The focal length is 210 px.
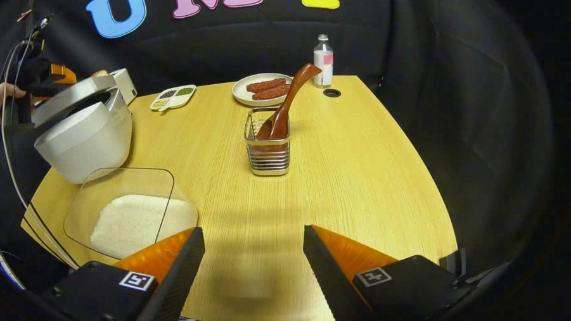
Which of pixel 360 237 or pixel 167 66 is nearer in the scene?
pixel 360 237

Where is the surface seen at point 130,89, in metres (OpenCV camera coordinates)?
(-0.643, -0.333, 0.619)

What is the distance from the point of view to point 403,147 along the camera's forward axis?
0.439 metres

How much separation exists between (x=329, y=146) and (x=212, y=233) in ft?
1.019

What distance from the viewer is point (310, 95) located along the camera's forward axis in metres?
0.604

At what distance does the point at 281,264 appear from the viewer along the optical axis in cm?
27.3

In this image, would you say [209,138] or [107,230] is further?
[209,138]

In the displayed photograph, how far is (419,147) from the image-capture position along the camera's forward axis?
0.823m

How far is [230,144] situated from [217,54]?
1.732ft

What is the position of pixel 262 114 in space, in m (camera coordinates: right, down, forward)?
(-0.044, -0.105, 0.398)

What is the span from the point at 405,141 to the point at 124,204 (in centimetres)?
66.4

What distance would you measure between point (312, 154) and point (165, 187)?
11.89 inches

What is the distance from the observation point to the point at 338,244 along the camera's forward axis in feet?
0.395

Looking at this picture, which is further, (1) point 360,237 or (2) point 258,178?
(2) point 258,178

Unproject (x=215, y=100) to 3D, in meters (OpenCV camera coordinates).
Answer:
(-0.222, -0.219, 0.600)

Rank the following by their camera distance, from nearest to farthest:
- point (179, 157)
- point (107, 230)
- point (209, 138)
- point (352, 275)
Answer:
point (352, 275) < point (107, 230) < point (179, 157) < point (209, 138)

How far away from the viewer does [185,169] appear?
0.402 meters

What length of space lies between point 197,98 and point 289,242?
588 millimetres

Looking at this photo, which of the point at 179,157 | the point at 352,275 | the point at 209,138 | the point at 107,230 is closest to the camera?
the point at 352,275

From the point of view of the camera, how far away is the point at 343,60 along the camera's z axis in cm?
82.0

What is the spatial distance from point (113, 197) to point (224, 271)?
0.300 meters

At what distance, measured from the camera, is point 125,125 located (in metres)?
0.394

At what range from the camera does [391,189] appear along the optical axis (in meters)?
0.362
